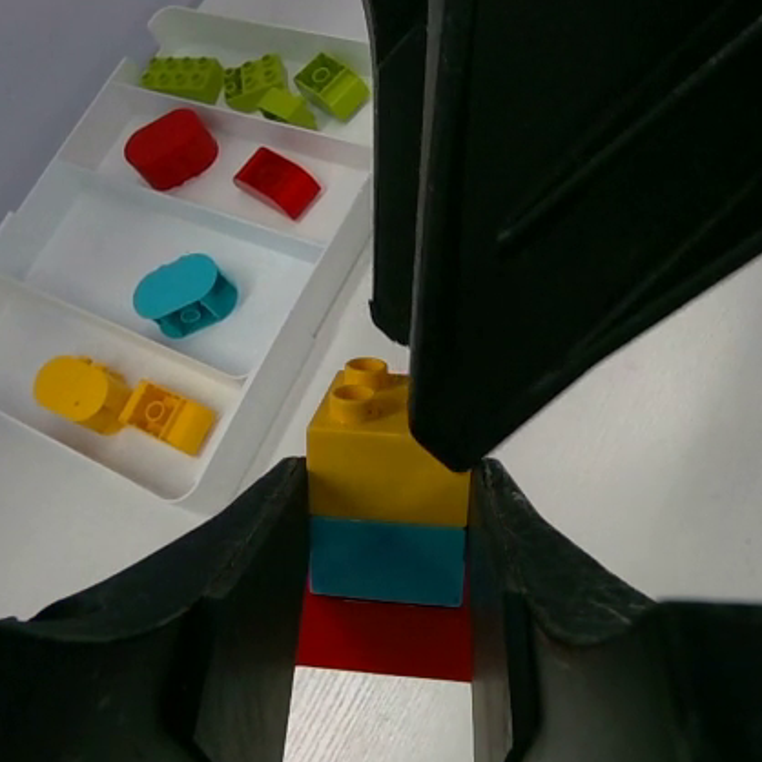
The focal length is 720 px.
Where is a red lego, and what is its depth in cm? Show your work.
Position in the image: (170, 152)
Endpoints: (137, 170), (206, 129)
Apparent span = √((206 − 137)² + (170 − 129)²) = 80 px
Physical span ≈ 5.9 cm
Depth = focal length × physical span ÷ apparent span = 720 × 5.9 ÷ 80 = 53.1 cm
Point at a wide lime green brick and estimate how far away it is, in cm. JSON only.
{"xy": [194, 79], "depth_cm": 55.8}
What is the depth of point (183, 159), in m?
0.53
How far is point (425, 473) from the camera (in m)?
0.13
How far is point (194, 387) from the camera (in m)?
0.48
